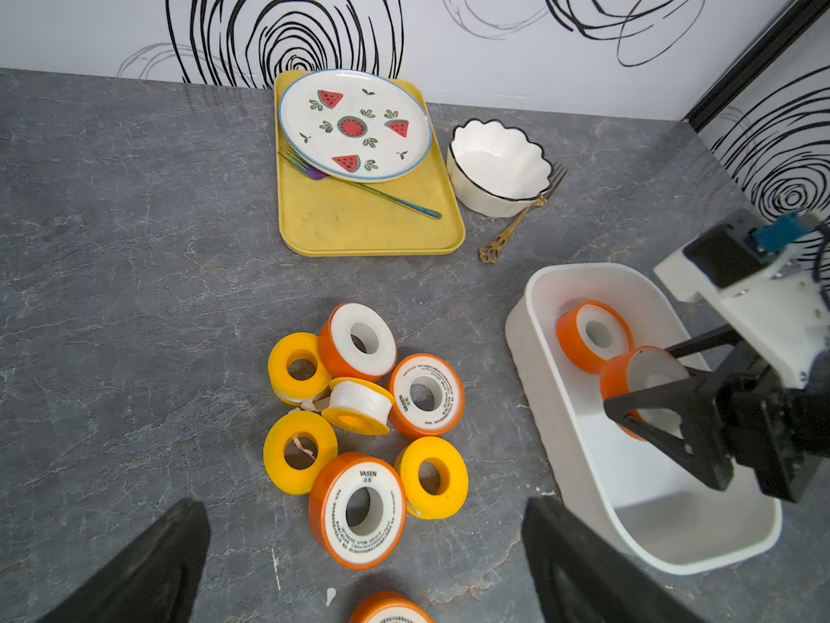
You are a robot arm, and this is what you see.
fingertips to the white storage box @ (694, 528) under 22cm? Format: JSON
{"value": false}
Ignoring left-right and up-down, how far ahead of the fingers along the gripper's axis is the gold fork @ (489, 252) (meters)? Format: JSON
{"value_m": 0.354}
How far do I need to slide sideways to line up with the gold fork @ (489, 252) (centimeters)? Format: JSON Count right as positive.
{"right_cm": 15.6}
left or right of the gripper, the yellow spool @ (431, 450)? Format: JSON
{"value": "right"}
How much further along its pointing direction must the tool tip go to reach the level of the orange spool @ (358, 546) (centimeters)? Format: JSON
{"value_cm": 9.0}
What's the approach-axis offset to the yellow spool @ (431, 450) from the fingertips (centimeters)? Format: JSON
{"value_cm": 15.1}
